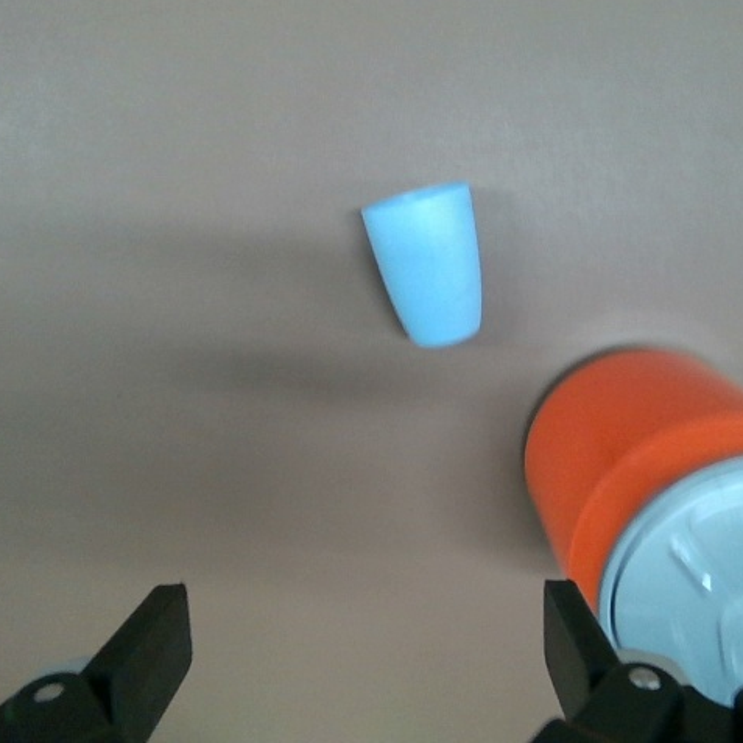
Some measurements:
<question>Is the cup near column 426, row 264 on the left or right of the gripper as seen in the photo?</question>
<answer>right</answer>
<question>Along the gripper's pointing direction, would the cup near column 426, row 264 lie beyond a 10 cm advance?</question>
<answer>Yes.</answer>
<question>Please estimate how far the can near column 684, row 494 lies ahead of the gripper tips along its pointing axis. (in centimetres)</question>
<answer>12.9</answer>
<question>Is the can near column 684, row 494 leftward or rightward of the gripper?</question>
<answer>right</answer>
